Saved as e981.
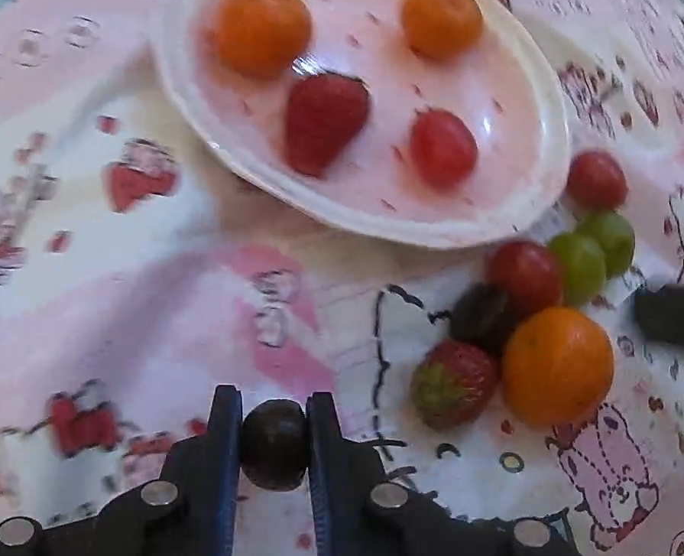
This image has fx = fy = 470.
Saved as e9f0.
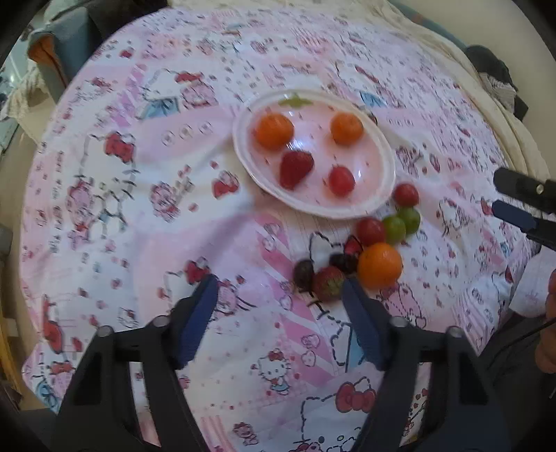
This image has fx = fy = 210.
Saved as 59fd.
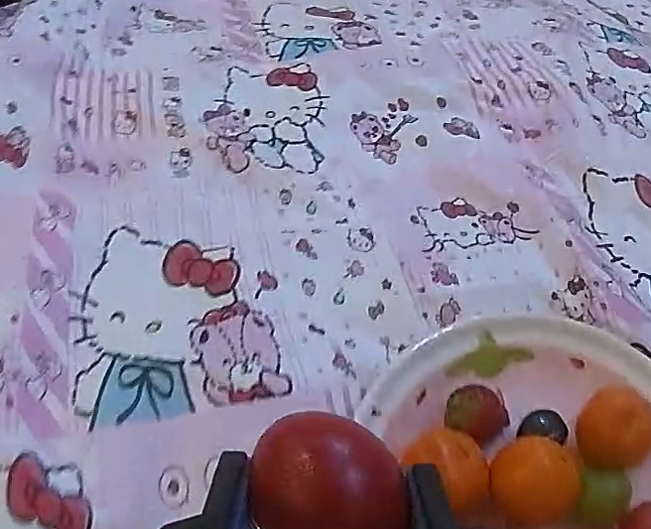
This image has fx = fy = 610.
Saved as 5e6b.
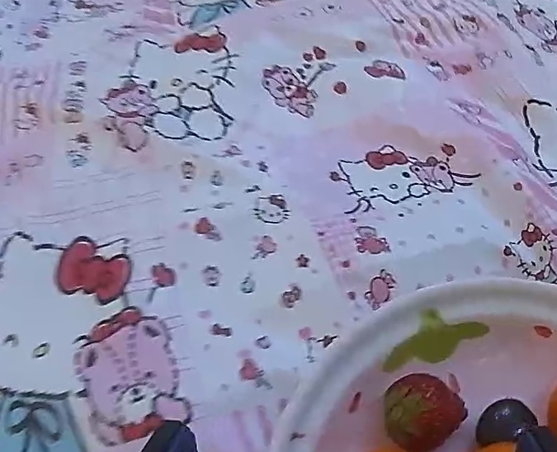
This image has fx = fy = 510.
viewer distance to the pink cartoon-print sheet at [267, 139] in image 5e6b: 0.300 metres
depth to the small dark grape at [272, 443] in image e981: 0.103 metres
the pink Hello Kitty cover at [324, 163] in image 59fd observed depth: 0.415 metres
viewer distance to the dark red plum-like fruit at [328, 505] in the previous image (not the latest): 0.098 metres
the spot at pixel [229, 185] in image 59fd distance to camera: 0.389 metres
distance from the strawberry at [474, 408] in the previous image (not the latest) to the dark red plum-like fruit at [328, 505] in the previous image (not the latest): 0.197 metres
